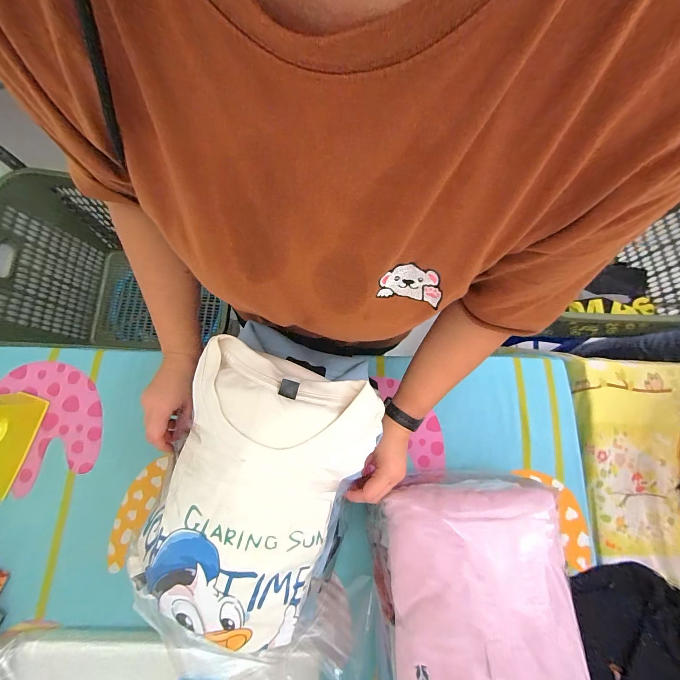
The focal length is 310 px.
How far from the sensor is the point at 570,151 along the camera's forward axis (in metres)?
0.144

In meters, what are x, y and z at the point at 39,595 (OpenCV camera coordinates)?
(-0.460, 0.390, 0.473)

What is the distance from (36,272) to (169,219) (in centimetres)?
86.3

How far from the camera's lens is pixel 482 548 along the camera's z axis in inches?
12.89

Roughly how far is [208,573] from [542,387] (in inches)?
23.10

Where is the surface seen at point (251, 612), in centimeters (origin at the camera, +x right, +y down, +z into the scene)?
(-9.3, 28.4, 32.3)

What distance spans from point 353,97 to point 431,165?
0.164 ft

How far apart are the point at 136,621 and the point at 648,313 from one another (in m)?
1.306

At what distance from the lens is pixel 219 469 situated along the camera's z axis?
1.027ft

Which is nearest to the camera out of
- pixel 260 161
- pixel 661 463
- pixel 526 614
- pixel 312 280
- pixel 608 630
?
pixel 260 161

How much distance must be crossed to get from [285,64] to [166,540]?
0.404 meters

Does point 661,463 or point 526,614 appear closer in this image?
point 526,614

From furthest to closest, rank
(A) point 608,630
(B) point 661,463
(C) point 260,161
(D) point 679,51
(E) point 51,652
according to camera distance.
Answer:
1. (B) point 661,463
2. (A) point 608,630
3. (E) point 51,652
4. (C) point 260,161
5. (D) point 679,51

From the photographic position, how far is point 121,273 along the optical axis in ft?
3.307

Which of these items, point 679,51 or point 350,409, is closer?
point 679,51

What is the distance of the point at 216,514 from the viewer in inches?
12.12

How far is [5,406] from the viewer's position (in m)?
0.467

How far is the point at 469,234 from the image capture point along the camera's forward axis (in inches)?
7.53

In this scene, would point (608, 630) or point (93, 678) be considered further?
point (608, 630)

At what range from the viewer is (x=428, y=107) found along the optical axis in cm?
14.1

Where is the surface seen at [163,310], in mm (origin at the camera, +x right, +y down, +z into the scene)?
(-227, -39, 398)

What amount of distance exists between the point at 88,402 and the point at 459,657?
2.060ft

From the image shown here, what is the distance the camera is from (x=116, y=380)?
1.843ft
